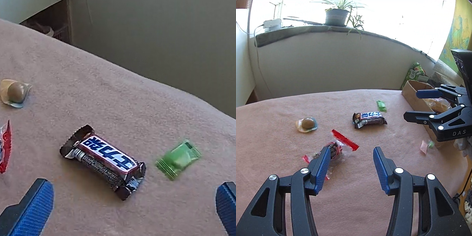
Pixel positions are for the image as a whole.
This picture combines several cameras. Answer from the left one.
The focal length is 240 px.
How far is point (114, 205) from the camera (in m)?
0.20
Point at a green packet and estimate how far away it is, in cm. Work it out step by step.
Location: (178, 159)
Endpoints: (170, 150), (185, 168)
Size in pixels = √((185 - 170)² + (168 - 150)²) = 23 px
True size ≈ 2.3 cm
Distance from the camera = focal length · true size / size in pixels = 240 · 2.3 / 23 = 24.0 cm
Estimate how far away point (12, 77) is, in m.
0.29
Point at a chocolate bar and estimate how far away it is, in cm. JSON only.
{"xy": [102, 161], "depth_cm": 20.8}
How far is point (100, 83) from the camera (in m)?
0.29
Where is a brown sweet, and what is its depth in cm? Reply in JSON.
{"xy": [14, 93], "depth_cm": 25.9}
